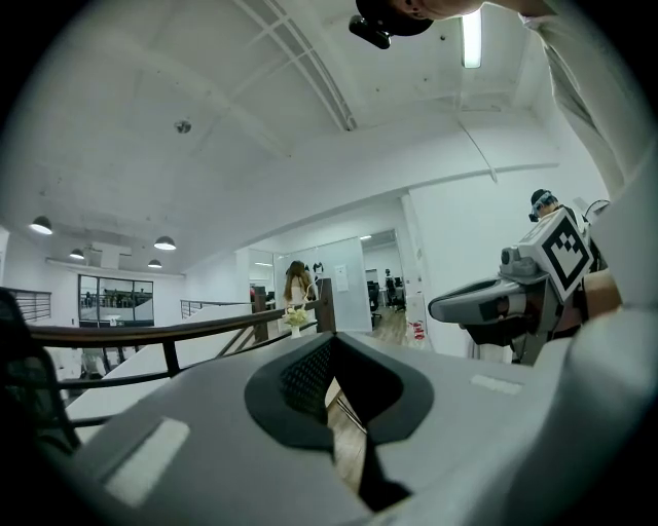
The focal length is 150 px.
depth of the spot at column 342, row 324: 3.81 m
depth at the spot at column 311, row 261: 4.44 m
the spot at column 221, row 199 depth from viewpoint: 3.17 m
